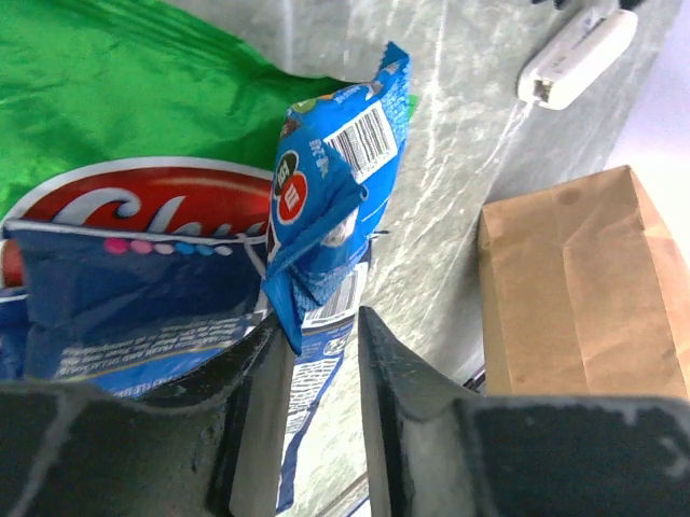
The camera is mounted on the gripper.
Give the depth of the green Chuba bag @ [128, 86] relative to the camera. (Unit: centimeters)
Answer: 11.7
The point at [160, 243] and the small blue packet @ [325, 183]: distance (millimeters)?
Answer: 53
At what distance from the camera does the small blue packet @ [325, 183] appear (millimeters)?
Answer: 130
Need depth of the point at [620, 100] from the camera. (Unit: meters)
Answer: 0.549
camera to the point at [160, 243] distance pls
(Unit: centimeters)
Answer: 12.8
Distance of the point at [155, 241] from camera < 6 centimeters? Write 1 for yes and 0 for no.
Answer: 0
